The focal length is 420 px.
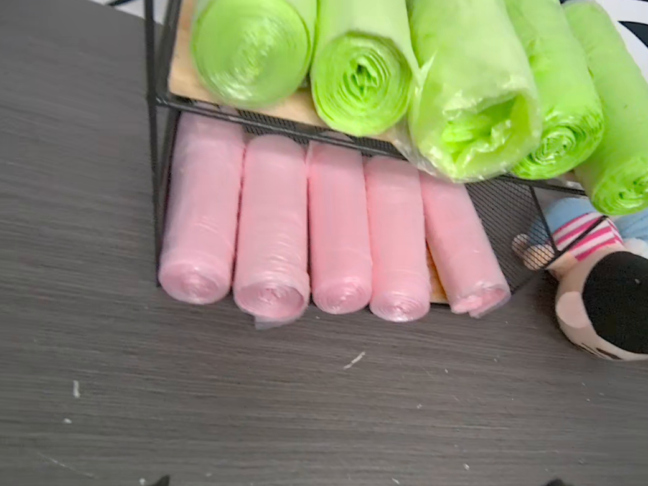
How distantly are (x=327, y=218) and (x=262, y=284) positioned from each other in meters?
0.076

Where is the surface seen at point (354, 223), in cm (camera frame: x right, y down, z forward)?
(2.5, -1.3, 32.3)

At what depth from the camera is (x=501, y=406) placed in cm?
33.8

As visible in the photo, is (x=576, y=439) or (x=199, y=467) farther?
(x=576, y=439)

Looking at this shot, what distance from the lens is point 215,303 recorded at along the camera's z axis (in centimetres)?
31.7

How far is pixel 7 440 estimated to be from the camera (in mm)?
235

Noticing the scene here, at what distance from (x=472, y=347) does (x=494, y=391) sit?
40 mm

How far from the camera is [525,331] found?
1.287ft

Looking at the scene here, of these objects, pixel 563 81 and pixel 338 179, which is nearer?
pixel 563 81

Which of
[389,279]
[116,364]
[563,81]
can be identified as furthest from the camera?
[389,279]

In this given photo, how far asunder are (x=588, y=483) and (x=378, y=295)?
0.763 feet

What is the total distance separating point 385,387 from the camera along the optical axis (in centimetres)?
31.9

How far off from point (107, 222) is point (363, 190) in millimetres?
201

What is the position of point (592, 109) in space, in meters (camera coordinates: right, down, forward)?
(0.130, -0.060, 0.199)

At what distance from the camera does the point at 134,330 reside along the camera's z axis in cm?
28.9

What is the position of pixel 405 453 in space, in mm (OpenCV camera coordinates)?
(61, 145, 293)

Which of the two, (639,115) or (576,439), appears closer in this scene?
(639,115)

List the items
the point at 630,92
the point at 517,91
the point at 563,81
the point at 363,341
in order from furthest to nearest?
the point at 363,341 → the point at 630,92 → the point at 563,81 → the point at 517,91

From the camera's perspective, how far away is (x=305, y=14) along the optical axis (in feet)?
0.552

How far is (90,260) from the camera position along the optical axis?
30.8cm

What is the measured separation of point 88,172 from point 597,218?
45.0 cm

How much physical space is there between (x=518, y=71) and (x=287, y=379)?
0.230 meters

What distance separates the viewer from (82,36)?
437 millimetres
